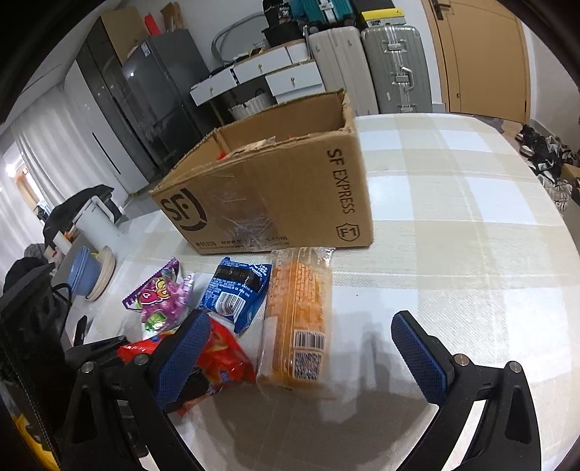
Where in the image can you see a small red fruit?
I don't see any small red fruit in this image.
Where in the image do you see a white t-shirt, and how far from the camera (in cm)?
The camera can't see the white t-shirt from here.
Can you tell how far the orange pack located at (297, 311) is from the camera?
~14.8 cm
